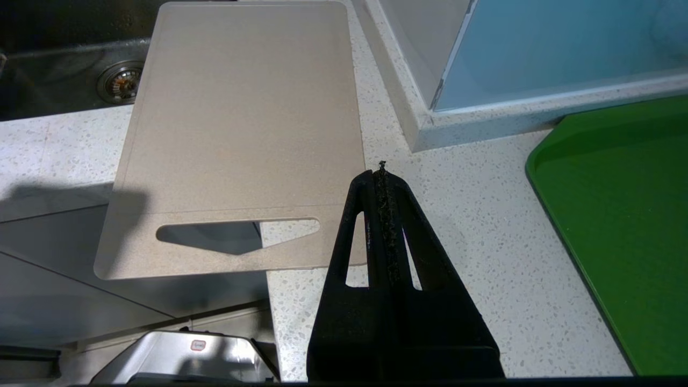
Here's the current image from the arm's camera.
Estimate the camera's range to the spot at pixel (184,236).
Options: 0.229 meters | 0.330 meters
0.330 meters
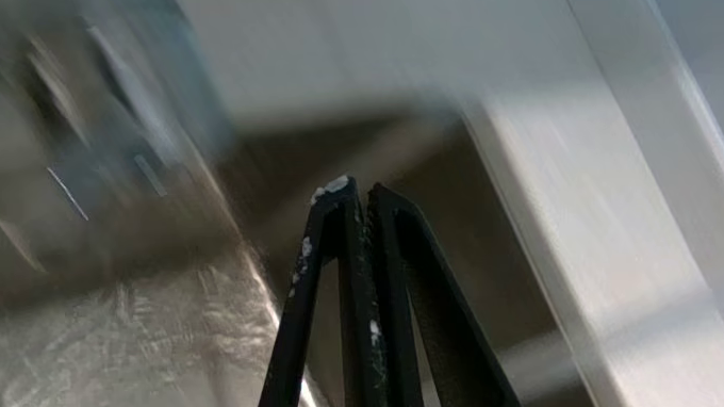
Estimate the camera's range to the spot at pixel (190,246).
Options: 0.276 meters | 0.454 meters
0.454 meters
